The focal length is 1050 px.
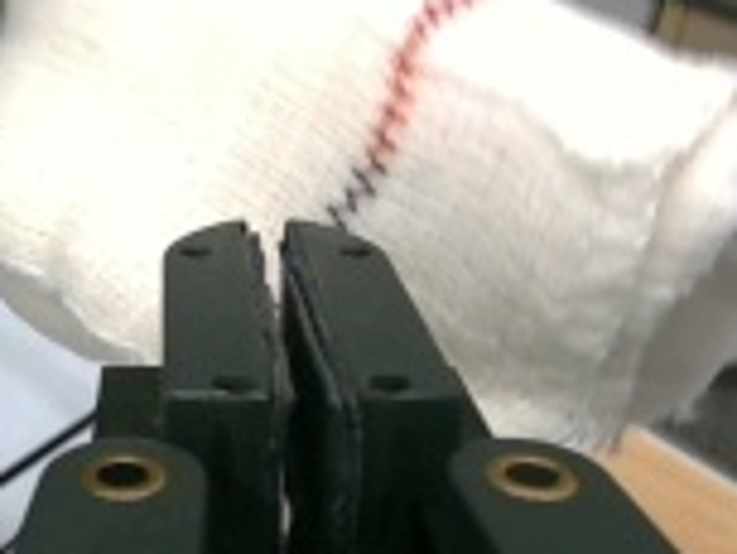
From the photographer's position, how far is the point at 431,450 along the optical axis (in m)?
0.077

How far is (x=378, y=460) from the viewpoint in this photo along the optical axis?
76mm

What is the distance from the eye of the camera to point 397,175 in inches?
5.09

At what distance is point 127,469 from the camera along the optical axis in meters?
0.068

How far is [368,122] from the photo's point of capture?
0.427 feet

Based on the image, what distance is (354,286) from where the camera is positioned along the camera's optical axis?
0.093 meters

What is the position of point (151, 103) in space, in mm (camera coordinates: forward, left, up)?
(142, 30, 24)

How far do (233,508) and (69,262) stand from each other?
7.6 centimetres

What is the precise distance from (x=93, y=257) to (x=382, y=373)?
75 millimetres

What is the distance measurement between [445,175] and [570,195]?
0.015 meters

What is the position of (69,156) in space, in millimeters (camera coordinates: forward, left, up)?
(144, 43, 17)

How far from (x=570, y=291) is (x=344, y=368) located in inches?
1.91

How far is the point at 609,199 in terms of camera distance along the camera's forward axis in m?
0.116

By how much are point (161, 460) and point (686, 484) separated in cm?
44.4

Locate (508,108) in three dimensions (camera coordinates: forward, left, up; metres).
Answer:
(0.122, -0.015, 0.019)

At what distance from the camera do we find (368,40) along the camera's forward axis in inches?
5.12

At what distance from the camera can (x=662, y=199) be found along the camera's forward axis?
0.116m
